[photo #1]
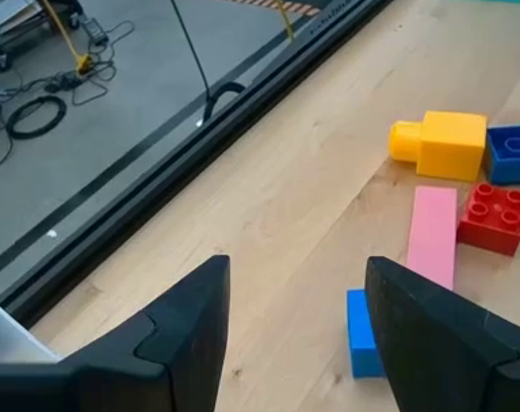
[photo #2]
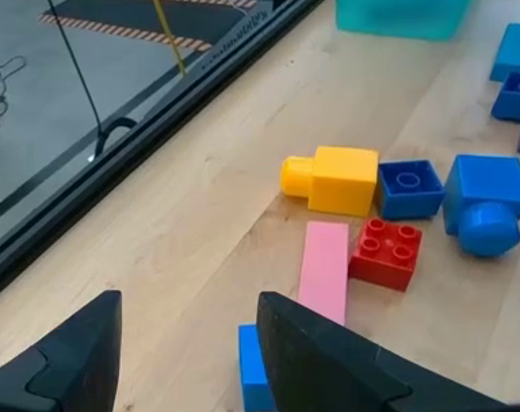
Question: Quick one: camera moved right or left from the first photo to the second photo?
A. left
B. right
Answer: B

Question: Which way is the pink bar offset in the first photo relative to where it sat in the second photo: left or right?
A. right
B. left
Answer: A

